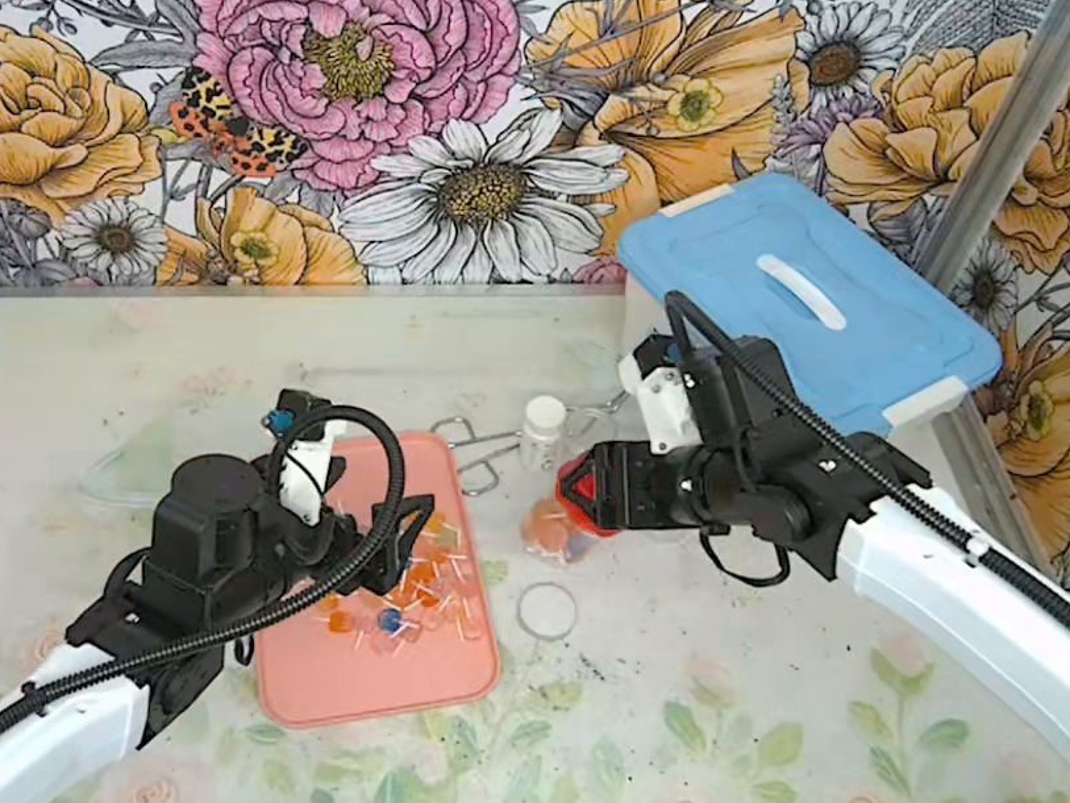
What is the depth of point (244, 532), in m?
0.638
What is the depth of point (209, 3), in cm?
99.8
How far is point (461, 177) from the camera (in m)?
1.158
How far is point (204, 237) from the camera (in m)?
1.227
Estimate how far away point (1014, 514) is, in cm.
109.3
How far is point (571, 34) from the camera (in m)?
1.026
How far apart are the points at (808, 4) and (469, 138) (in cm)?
36.8
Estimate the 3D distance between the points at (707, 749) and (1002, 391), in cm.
57.3
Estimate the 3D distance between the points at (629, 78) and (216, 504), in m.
0.690
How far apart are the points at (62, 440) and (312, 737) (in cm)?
43.9
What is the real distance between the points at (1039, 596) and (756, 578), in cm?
18.9
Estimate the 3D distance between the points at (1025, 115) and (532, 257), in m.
0.550
